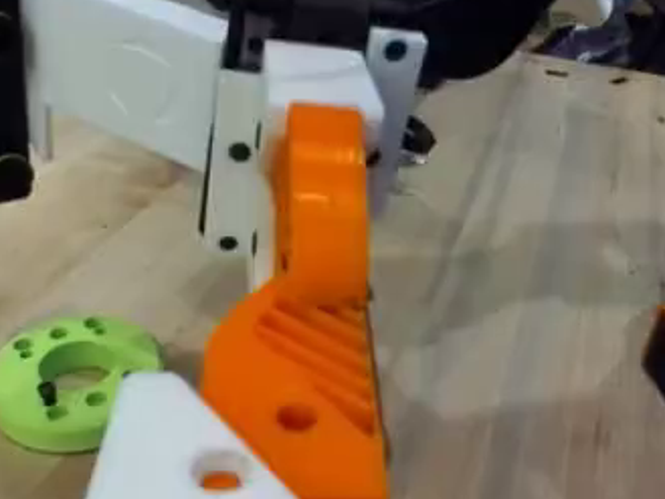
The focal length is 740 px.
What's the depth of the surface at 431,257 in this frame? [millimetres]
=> 527
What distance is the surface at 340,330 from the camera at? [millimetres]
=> 174
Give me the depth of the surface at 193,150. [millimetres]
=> 290
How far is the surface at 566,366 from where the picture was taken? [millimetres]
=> 441
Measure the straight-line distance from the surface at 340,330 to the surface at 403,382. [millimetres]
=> 251
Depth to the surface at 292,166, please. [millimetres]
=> 187
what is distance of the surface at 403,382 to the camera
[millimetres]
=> 416
